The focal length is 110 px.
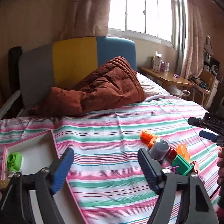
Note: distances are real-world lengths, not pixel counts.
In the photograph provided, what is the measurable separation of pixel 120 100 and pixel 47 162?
0.344 meters

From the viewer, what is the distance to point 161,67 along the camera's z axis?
112.6 centimetres

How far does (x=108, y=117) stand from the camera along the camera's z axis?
385mm

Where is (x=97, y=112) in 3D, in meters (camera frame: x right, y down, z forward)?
(-0.058, 0.000, 0.408)

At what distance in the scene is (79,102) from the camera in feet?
1.252

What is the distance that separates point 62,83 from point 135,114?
69.5 centimetres

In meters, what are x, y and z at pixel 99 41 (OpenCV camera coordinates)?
(-0.098, -0.615, 0.772)

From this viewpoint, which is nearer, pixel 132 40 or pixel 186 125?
pixel 186 125

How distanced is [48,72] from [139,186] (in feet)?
3.128

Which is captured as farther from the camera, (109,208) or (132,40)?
(132,40)

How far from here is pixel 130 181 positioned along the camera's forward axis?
0.200m

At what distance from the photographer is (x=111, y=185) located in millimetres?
190

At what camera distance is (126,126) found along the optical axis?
357 millimetres

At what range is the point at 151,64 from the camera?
4.188ft

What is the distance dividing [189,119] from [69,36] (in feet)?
3.655

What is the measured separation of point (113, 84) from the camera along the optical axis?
19.31 inches

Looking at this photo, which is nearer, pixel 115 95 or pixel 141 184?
pixel 141 184

